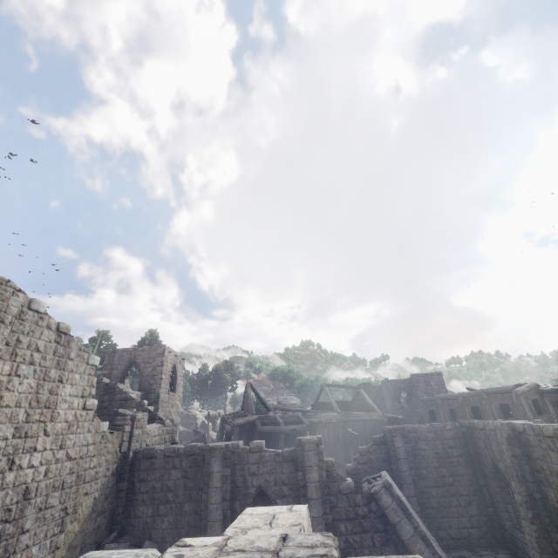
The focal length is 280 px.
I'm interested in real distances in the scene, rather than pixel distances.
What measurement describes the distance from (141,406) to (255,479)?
11.3m

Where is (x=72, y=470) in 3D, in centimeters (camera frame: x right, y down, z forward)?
(-848, 787, 1148)

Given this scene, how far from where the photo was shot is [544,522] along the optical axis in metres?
11.6

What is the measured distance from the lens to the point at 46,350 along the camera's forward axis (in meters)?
10.9

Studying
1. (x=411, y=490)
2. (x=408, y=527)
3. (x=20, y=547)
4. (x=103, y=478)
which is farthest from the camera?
(x=411, y=490)

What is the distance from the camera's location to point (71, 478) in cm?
1139

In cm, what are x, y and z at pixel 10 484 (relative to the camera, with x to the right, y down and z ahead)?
(-878, 673, 914)

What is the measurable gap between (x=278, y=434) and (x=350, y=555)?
49.9 feet

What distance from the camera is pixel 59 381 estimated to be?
11.4 metres

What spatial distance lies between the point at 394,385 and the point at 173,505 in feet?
117

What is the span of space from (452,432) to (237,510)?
539 inches

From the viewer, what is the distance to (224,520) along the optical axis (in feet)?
42.1

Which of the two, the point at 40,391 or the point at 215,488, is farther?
the point at 215,488

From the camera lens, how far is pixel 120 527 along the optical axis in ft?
43.5

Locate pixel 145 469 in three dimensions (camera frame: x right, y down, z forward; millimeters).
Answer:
(-6866, 9773, 14312)

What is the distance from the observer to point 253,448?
14.1 metres

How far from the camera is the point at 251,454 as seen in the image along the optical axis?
14055 millimetres

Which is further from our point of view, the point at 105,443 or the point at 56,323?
the point at 105,443

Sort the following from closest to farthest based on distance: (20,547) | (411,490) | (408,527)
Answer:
(20,547), (408,527), (411,490)

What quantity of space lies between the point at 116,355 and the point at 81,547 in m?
19.0

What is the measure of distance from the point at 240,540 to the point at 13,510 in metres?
12.2

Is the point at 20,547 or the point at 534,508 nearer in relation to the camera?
the point at 20,547

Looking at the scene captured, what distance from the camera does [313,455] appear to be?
524 inches
